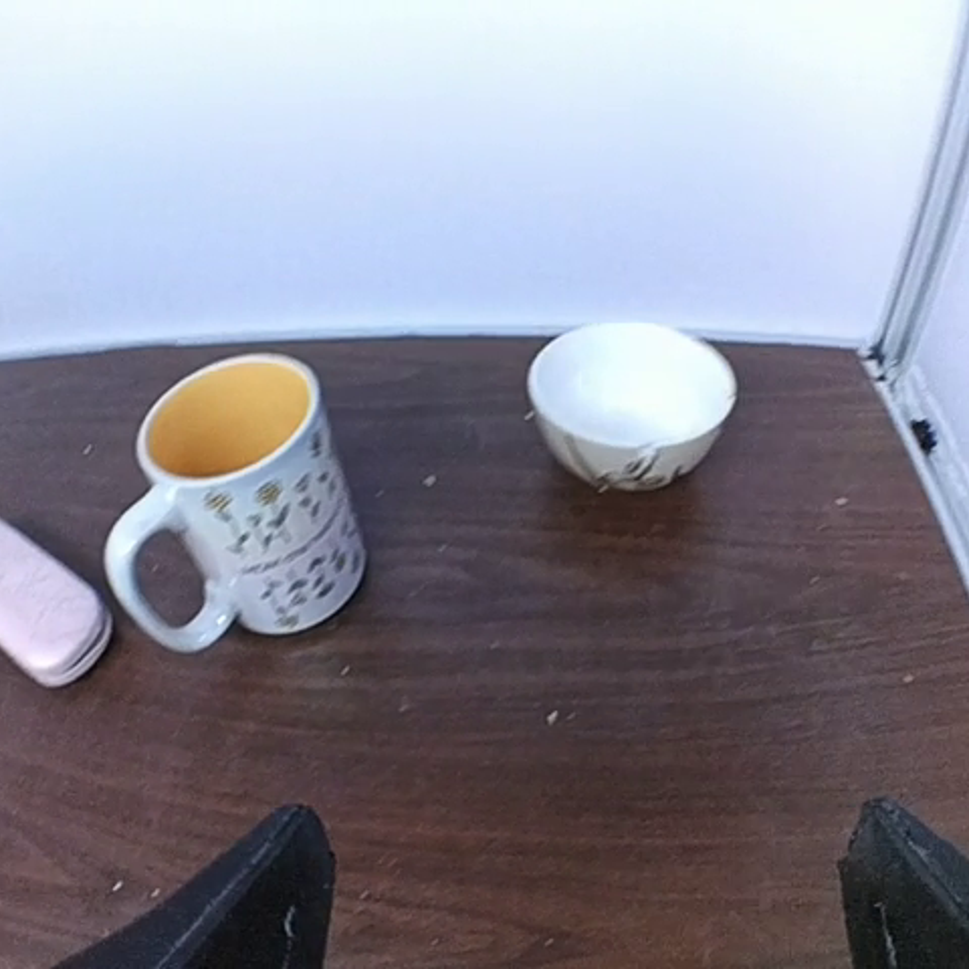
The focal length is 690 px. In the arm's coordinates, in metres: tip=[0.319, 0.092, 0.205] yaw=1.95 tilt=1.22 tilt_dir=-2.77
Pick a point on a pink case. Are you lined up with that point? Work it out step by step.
Pink case: pixel (51, 624)
Where the gripper would land if it went straight down: (575, 966)
Offset right in the image ≈ -0.280 m
Offset up in the image ≈ 0.124 m
Image right, in the arm's axes = (cos(yaw), sin(yaw)) = (cos(1.95), sin(1.95)) = (-0.370, 0.929)
Image up, in the arm's axes = (-sin(yaw), cos(yaw)) = (-0.929, -0.370)
Move = offset right × image right + offset up × image up = -0.280 × (-0.370, 0.929) + 0.124 × (-0.929, -0.370) = (-0.012, -0.306) m
New position = tip + move = (0.319, 0.092) + (-0.012, -0.306) = (0.307, -0.214) m
Distance to move = √((-0.012)² + (-0.306)²) = 0.306 m
Lined up (within 0.02 m)? 0.306 ≥ 0.02, so no
